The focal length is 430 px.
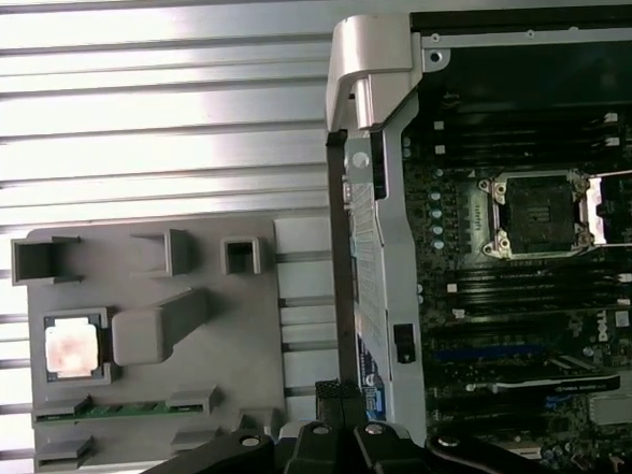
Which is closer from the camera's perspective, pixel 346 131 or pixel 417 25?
pixel 417 25

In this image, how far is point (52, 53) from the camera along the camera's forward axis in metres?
0.382

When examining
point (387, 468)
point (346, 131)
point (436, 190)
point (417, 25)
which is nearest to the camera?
point (387, 468)

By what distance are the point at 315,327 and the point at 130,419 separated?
0.180 m

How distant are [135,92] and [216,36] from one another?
9.0 cm

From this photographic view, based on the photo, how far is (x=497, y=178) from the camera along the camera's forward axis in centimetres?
36.7

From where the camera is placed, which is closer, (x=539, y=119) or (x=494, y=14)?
(x=494, y=14)

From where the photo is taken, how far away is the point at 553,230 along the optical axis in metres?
0.366

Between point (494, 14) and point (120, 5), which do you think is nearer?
point (494, 14)

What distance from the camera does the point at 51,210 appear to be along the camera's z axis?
1.244ft

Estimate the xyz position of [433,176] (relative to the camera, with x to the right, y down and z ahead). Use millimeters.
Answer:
(101, -52, 366)

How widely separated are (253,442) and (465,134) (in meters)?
0.329

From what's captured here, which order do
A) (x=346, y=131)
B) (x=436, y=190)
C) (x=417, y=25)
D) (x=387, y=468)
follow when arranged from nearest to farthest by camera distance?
(x=387, y=468) < (x=417, y=25) < (x=346, y=131) < (x=436, y=190)

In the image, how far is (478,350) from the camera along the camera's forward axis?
1.190 ft

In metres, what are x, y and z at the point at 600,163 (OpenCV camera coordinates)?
(0.248, -0.064, 0.370)

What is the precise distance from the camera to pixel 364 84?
0.222 metres

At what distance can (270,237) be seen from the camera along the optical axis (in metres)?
0.380

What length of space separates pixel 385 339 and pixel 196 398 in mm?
203

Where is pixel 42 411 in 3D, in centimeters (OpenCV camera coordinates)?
(-22.3, 14.2, 34.4)

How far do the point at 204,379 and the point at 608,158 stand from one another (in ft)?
1.323

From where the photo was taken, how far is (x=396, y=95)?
0.218 metres

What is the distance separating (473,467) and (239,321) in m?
0.297

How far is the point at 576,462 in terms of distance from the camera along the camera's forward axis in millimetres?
365
